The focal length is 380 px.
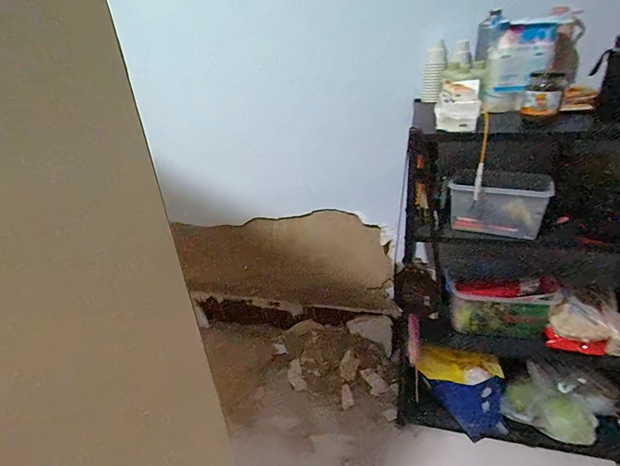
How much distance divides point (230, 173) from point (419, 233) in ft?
3.196

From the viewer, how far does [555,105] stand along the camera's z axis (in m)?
0.863

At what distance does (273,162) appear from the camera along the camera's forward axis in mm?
1651

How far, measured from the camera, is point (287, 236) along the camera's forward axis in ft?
5.690

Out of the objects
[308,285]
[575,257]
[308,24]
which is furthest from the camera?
[308,285]

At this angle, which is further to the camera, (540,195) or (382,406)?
(382,406)

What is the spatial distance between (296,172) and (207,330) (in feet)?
2.557

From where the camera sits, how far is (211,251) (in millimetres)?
1839

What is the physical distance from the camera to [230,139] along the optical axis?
5.469 ft

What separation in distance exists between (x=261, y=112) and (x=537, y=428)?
154.5cm

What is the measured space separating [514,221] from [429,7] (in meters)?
0.691

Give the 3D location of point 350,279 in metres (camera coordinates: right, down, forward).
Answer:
(0.186, 0.214, 1.725)

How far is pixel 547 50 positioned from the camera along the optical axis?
3.117 ft

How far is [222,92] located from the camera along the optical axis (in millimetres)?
1617

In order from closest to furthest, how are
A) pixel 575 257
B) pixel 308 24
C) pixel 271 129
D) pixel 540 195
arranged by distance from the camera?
pixel 540 195
pixel 575 257
pixel 308 24
pixel 271 129

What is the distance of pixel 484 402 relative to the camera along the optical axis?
4.305 ft

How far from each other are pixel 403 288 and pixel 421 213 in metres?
0.263

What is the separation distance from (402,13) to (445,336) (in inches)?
42.11

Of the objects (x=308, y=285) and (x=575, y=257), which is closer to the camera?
(x=575, y=257)

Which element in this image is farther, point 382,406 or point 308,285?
point 308,285

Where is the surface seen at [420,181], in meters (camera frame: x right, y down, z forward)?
(0.298, -0.138, 1.016)

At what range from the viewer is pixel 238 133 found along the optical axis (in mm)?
1628

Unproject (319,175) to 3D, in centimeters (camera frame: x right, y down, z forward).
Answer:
(4.0, -24.5, 159.7)
